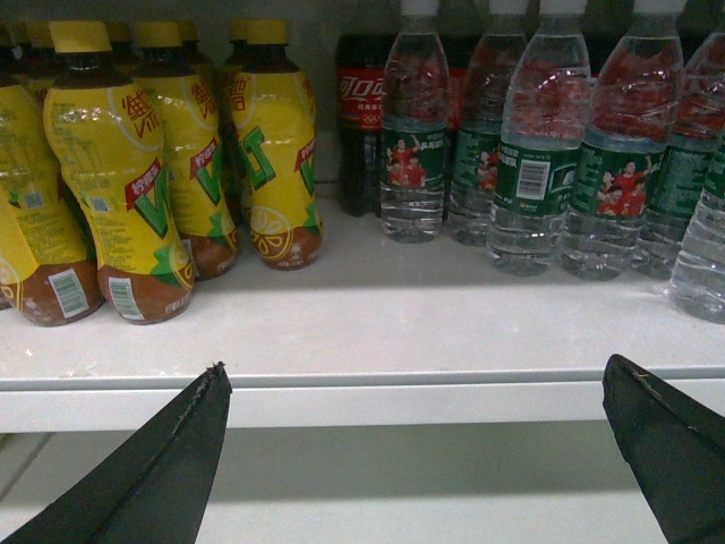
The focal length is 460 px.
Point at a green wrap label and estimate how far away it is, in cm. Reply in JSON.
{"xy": [535, 184], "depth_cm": 37.0}
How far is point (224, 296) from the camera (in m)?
0.388
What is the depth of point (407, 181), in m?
0.439
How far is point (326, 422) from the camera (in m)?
0.308
